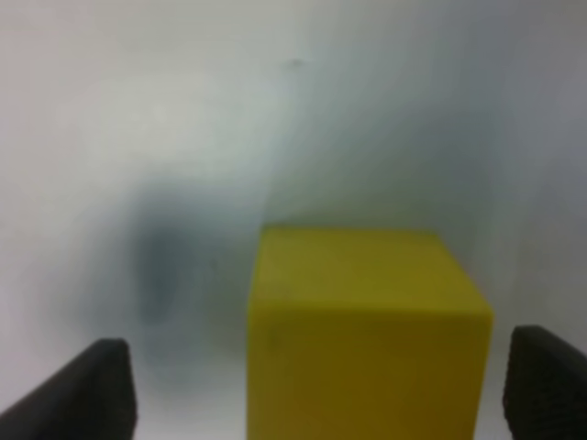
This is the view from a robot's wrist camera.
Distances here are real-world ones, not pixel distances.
For the log: distance between pixel (282, 307) and pixel (42, 60)? Round it.
=> 0.06 meters.
Would you say the yellow cube at (362, 331) or pixel (83, 287) is farther from the camera?
=> Pixel (83, 287).
Tell which is farther away: pixel (282, 307) or pixel (541, 242).
=> Pixel (541, 242).
How far from the camera would you say pixel (260, 325) is? Round it.
=> 0.09 meters.
Estimate depth: pixel (265, 227). Round it.
=> 0.12 meters.
From the camera, how far is pixel (42, 60)? Round it.
=> 0.10 meters.
What is the depth value of pixel (531, 338)? Round it.
=> 0.11 meters.
